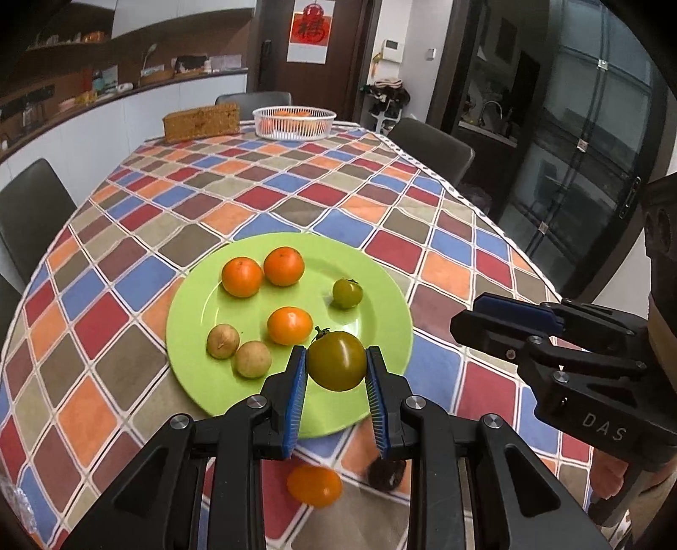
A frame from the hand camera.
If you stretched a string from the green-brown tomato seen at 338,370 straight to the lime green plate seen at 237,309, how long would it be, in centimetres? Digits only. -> 15.8
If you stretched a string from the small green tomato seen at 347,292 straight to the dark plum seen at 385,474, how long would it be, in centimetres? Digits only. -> 15.6
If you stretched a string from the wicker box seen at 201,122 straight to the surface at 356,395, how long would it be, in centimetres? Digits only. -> 84.8
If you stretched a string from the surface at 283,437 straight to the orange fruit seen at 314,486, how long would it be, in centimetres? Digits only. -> 9.1
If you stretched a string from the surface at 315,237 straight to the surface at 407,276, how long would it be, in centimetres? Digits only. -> 11.9
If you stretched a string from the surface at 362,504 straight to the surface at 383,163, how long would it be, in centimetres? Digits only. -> 66.5
